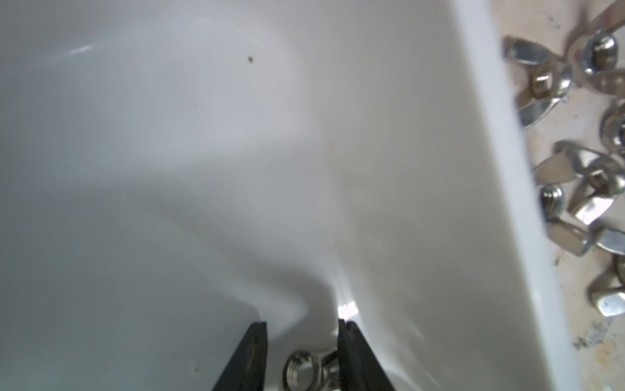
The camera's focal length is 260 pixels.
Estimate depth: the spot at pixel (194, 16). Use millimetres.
About 84 mm.
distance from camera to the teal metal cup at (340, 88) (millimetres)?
No teal metal cup in this image.
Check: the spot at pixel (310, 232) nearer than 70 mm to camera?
No.
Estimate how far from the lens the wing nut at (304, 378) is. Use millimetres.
About 94 mm.
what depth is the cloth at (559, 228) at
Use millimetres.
No cloth in view.
